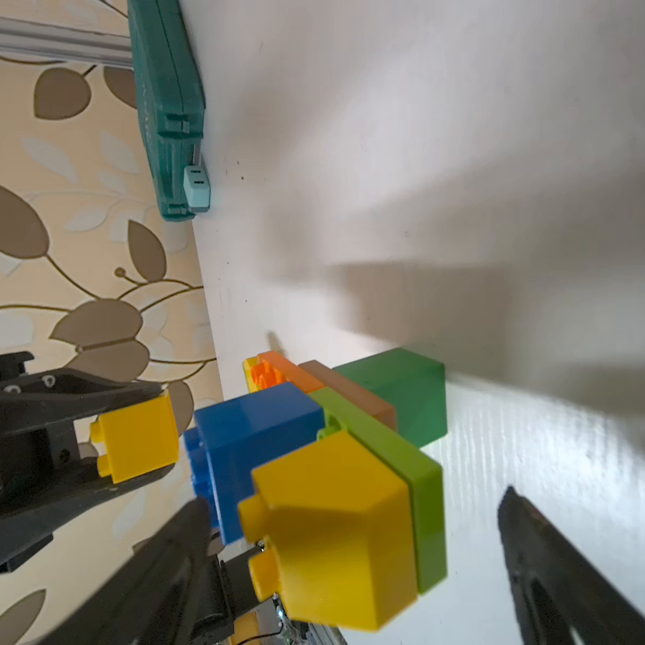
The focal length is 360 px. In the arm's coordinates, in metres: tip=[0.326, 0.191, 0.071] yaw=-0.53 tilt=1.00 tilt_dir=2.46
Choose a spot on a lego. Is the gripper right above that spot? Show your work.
Lego: pixel (328, 511)
Where the gripper would land: (509, 434)
Gap right in the image ≈ 0.009 m, after correcting for the viewing angle (in raw pixels, the point is left of the landing spot)
Gap up in the image ≈ 0.018 m, after correcting for the viewing angle (in raw pixels, the point is below the landing spot)
Image right, in the arm's axes = (cos(yaw), sin(yaw)) = (cos(-0.53), sin(-0.53)) = (0.863, -0.506)
Image up, in the arm's axes = (-sin(yaw), cos(yaw)) = (0.506, 0.863)
Move = gap right × image right + gap up × image up = 0.009 × (0.863, -0.506) + 0.018 × (0.506, 0.863) = (0.017, 0.011) m
New position = tip + move = (0.326, 0.191) + (0.017, 0.011) = (0.343, 0.202) m
Length of the move = √(0.017² + 0.011²) = 0.02025 m
Lined up (within 0.02 m)? 0.02025 ≥ 0.02, so no
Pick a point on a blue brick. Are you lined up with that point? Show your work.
Blue brick: pixel (263, 424)
Where the gripper would land: (509, 434)
Gap right in the image ≈ -0.033 m
Gap up in the image ≈ 0.013 m
Image right, in the arm's axes = (cos(yaw), sin(yaw)) = (cos(-0.53), sin(-0.53)) = (0.863, -0.506)
Image up, in the arm's axes = (-sin(yaw), cos(yaw)) = (0.506, 0.863)
Move = gap right × image right + gap up × image up = -0.033 × (0.863, -0.506) + 0.013 × (0.506, 0.863) = (-0.022, 0.028) m
New position = tip + move = (0.326, 0.191) + (-0.022, 0.028) = (0.304, 0.219) m
Length of the move = √((-0.022)² + 0.028²) = 0.036 m
Lined up (within 0.02 m)? 0.036 ≥ 0.02, so no
